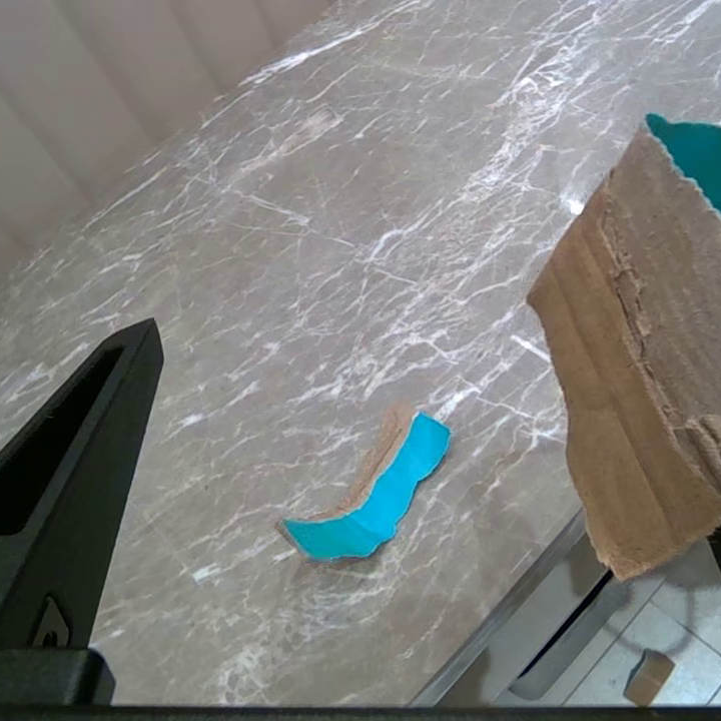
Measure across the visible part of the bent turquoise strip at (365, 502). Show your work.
True span ~ 9.9 cm
Edges: (308, 558), (444, 425)
Span in pixels = sqrt((444 - 308)**2 + (558 - 425)**2) = 190 px
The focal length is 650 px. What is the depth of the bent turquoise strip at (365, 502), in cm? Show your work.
Depth = focal length * true span / span in pixels = 650 * 9.9 / 190 = 33.9 cm
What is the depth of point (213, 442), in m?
0.404
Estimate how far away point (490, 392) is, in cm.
36.0
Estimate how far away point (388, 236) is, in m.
0.455
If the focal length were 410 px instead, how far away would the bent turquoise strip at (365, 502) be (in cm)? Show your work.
Depth = focal length * true span / span in pixels = 410 * 9.9 / 190 = 21.4 cm
